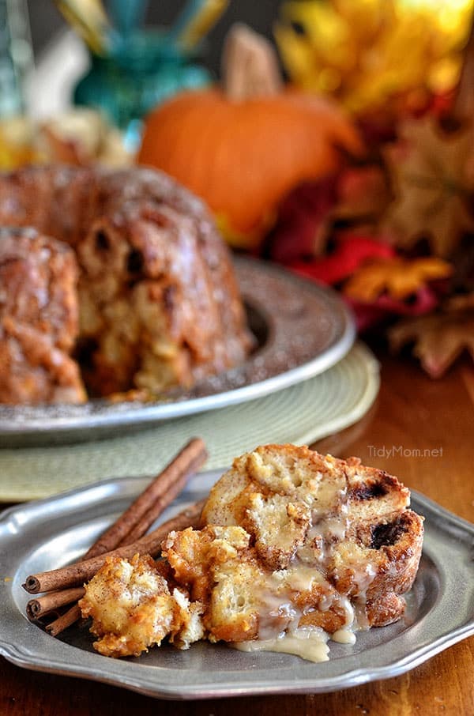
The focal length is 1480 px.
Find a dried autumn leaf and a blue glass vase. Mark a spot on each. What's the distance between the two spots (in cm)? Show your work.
Dried autumn leaf: at (394, 277), depth ≈ 85.1 cm
Blue glass vase: at (138, 77), depth ≈ 119.0 cm
Offset in the image plane ≈ 24.7 cm
Depth offset = 119.0 - 85.1 = 33.9 cm
Total distance = sqrt(offset in the image plane^2 + depth offset^2) = sqrt(24.7^2 + 33.9^2) = 41.9 cm
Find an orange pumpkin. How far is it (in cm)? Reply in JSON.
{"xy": [246, 142], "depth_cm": 96.9}
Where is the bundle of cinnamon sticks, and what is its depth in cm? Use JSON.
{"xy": [119, 540], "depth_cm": 56.6}
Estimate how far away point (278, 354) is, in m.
0.734
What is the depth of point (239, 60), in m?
1.005
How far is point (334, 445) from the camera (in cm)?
70.7
